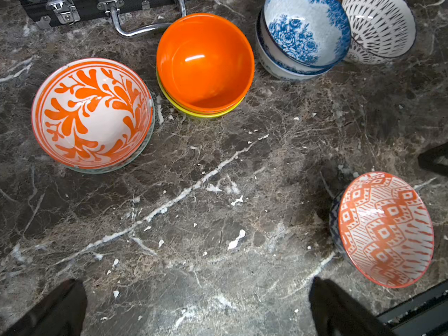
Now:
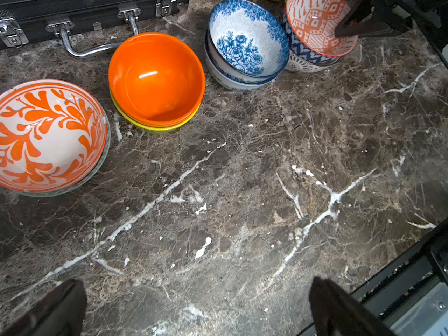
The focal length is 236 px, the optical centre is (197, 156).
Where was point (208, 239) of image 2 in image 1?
[242, 231]
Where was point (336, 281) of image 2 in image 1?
[375, 292]
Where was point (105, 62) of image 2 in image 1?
[151, 43]
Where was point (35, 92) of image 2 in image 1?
[86, 71]
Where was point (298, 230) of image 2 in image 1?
hidden
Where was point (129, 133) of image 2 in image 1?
[170, 117]
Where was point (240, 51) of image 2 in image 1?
[293, 37]
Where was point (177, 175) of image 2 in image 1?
[215, 163]
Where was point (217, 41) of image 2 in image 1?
[269, 25]
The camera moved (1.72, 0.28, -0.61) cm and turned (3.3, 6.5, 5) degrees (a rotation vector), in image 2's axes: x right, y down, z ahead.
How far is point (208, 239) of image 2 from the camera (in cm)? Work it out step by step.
In image 1: (242, 231)
Lens distortion: small, but non-square pixels can throw off triangulation
Estimated depth ~ 29.9 cm
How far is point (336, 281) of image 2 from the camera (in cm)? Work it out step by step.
In image 1: (375, 292)
Lens distortion: small, but non-square pixels can throw off triangulation
Estimated depth ~ 31.9 cm
